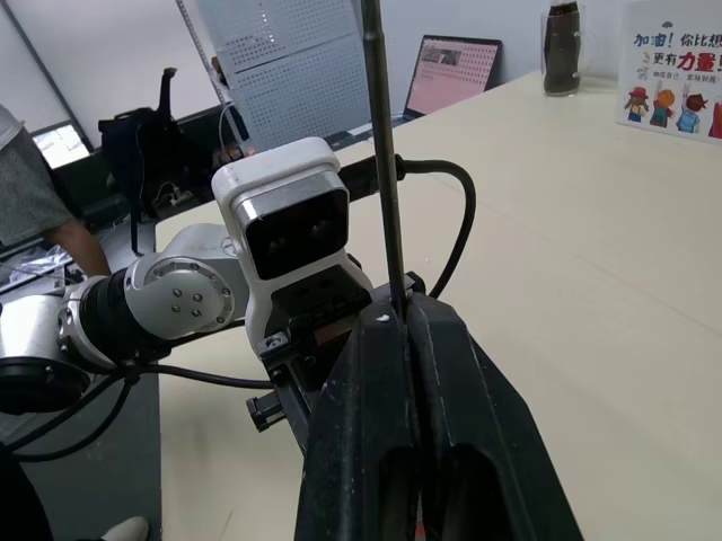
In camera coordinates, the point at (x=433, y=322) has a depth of 3.1 inches.
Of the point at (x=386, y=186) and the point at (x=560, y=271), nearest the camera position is the point at (x=386, y=186).
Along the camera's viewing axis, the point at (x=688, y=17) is 18.3 inches out.
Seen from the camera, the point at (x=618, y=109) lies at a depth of 23.0 inches.
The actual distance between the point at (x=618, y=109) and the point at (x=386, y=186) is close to 24.9 inches.
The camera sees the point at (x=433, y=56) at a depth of 43.8 inches.
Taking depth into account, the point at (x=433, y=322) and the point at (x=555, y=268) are 14.2 inches apart.
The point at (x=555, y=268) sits 15.7 inches from the camera.
